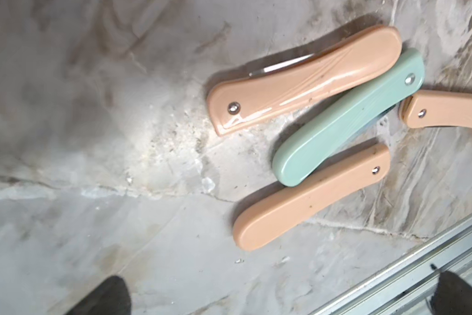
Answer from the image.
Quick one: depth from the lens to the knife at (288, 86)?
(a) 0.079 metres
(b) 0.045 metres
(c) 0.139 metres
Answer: (c) 0.139 metres
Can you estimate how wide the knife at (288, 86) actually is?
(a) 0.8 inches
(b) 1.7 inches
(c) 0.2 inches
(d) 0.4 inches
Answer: (a) 0.8 inches
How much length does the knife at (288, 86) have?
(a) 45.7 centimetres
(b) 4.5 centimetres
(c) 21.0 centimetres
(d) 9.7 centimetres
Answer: (d) 9.7 centimetres
